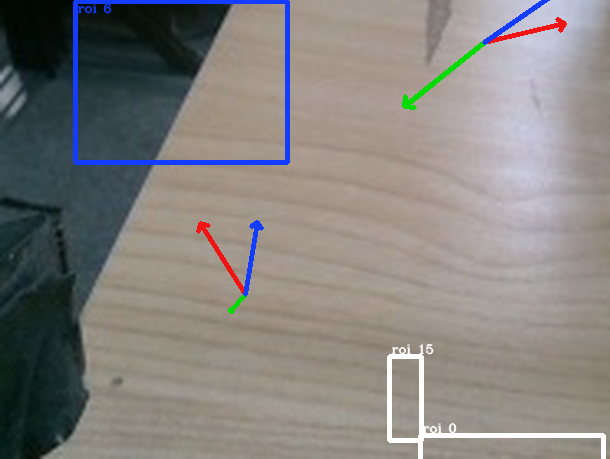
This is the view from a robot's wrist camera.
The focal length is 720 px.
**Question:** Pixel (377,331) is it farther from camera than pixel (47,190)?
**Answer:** no

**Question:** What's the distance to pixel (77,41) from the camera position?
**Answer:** 1484 millimeters

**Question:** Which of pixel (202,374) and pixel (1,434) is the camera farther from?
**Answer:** pixel (202,374)

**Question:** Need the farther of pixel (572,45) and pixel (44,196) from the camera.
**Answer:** pixel (44,196)

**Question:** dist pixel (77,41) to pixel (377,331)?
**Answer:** 1470 millimeters

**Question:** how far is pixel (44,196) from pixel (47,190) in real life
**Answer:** 17 millimeters

